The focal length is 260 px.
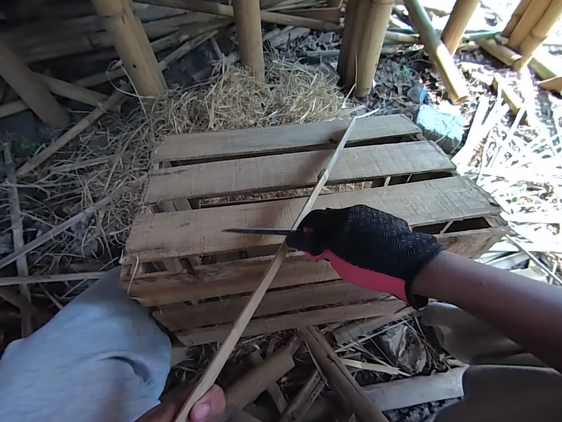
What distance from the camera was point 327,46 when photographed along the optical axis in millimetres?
1602

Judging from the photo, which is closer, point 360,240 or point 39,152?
point 360,240

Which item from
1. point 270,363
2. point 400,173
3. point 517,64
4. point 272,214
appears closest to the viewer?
point 272,214

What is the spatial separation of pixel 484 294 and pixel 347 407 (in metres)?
0.492

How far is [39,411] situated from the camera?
217mm

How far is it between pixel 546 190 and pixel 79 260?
1.682m

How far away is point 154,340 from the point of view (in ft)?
1.427

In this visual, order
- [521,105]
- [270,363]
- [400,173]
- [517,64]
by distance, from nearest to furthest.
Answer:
[400,173] → [270,363] → [521,105] → [517,64]

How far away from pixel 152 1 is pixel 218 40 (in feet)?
1.626

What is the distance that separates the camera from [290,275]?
421 millimetres

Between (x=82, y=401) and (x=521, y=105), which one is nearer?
(x=82, y=401)

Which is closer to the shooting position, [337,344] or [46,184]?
[337,344]

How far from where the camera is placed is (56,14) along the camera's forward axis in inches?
49.73

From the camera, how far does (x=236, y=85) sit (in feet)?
3.345

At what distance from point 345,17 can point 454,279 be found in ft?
4.547

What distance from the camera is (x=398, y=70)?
141.5 centimetres

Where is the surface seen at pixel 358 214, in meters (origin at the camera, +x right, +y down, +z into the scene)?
(0.078, 0.003, 0.257)

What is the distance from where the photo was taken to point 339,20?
1223mm

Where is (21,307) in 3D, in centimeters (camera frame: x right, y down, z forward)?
(-70.8, 26.3, 70.0)

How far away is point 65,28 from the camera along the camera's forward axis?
1.157m

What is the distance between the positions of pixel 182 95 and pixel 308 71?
581 millimetres

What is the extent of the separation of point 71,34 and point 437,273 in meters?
1.715

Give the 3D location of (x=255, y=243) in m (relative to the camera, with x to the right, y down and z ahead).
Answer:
(-0.039, 0.050, 0.386)
